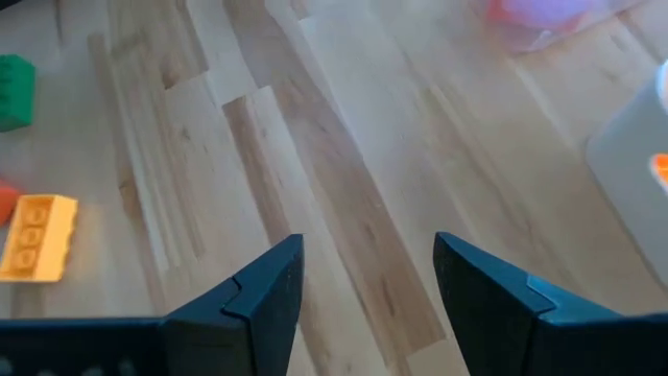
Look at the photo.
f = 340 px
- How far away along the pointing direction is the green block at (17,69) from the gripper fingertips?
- About 23.3 cm, forward only.
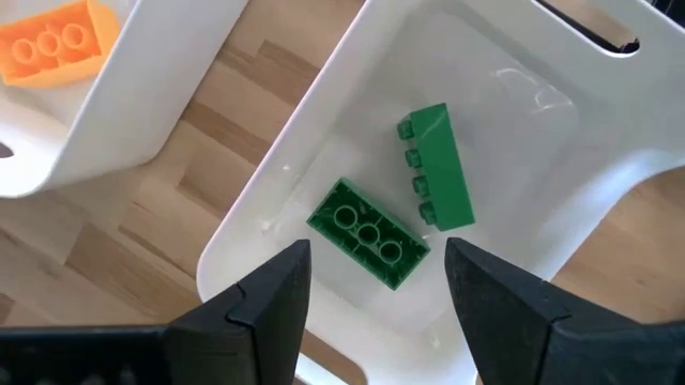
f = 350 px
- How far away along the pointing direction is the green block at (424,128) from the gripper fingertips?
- About 8.7 cm, forward only.
